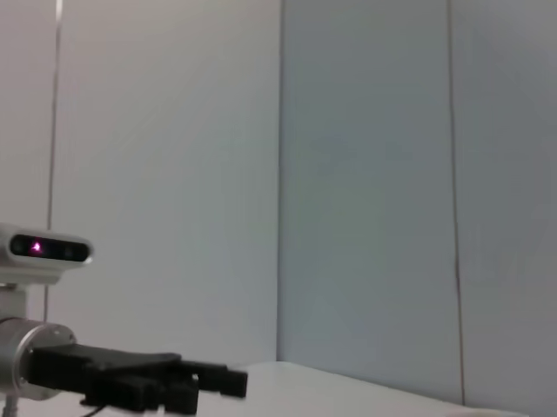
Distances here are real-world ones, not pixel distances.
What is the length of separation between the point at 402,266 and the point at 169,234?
385 mm

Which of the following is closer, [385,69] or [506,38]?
[506,38]

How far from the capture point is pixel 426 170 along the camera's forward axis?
77.2 cm

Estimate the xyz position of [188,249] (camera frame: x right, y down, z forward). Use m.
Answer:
(-0.165, 0.069, 0.906)

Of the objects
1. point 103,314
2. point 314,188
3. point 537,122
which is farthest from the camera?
point 314,188

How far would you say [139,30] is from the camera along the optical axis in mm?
883

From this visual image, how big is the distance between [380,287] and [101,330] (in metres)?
0.43

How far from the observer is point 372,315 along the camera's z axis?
0.83 m

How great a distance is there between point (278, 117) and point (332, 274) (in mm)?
337

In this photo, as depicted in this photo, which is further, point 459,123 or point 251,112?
point 251,112

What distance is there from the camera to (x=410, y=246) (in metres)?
0.78

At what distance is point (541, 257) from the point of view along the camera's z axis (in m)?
0.64

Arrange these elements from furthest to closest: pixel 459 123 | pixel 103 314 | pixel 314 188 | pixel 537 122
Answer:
pixel 314 188, pixel 103 314, pixel 459 123, pixel 537 122

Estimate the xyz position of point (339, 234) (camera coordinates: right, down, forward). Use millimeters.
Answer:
(95, 42, 897)

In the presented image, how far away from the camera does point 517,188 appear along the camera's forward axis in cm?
66.4

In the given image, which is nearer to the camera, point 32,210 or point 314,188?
point 32,210

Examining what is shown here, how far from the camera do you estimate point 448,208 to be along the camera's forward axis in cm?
74.0

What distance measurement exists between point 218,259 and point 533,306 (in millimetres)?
513

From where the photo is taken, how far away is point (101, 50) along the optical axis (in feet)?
2.77

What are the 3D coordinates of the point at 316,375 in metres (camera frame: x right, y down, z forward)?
(0.052, 0.273, 0.869)

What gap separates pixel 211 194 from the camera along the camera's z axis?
36.94 inches

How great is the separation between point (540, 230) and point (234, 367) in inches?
21.92

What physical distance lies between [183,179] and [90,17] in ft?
0.95
